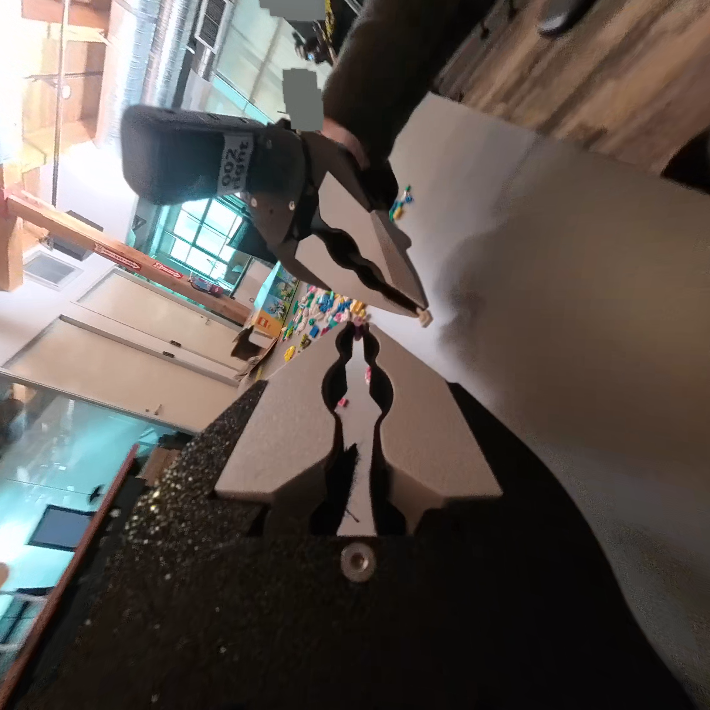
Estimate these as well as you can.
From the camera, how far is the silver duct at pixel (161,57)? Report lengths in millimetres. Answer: ~3923 millimetres
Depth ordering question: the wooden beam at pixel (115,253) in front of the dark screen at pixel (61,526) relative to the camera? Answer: no
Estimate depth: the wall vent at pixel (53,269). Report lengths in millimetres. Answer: ~4014 millimetres
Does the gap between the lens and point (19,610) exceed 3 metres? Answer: no
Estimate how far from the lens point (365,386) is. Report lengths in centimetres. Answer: ~26.6 centimetres
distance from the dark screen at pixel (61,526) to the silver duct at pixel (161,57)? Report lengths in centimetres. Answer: ~544.1 centimetres
